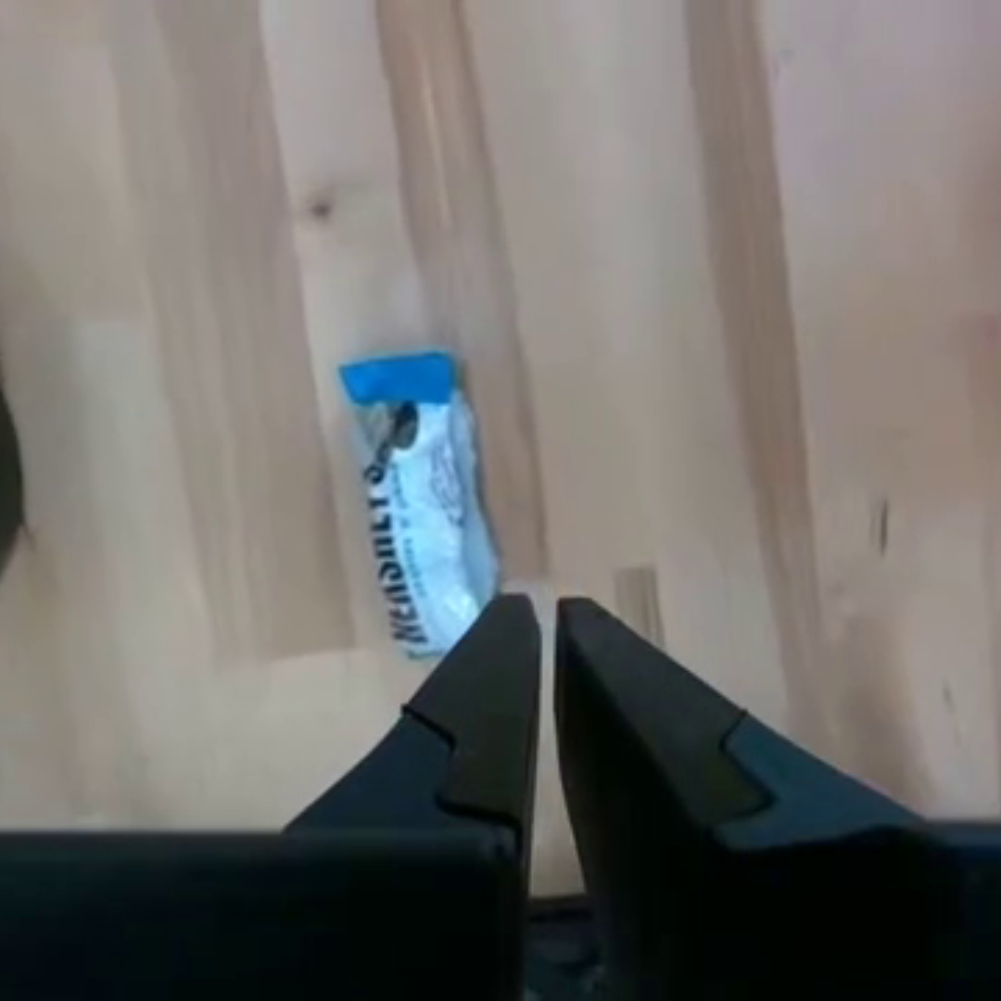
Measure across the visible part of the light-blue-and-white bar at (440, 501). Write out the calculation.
Real size ≈ 3.1 cm
Edges: (368, 515), (480, 494)
Size in the image = √((480 - 368)² + (515 - 494)²) = 114 px
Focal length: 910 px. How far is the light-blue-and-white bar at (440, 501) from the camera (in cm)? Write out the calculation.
Distance = focal length · real size / size in the image = 910 · 3.1 / 114 = 24.7 cm
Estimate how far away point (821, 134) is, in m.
0.233
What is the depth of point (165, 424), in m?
0.260
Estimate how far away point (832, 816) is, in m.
0.060
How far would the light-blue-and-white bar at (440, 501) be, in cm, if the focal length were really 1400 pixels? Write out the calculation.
Distance = focal length · real size / size in the image = 1400 · 3.1 / 114 = 38.1 cm
